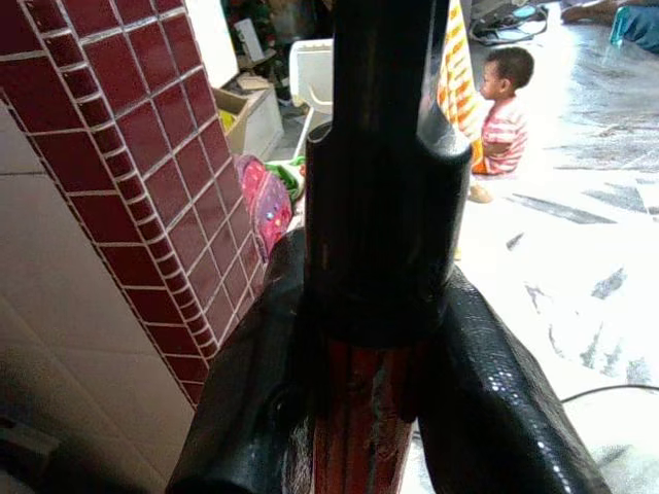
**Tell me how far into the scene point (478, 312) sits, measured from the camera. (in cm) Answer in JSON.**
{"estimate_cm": 6.6}

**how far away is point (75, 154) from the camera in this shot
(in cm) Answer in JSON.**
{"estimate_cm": 30.6}

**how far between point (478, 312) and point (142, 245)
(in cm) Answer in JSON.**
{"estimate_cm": 34.2}

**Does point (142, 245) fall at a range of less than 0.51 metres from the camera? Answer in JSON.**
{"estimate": true}

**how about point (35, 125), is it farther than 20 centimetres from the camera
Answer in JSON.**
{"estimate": true}

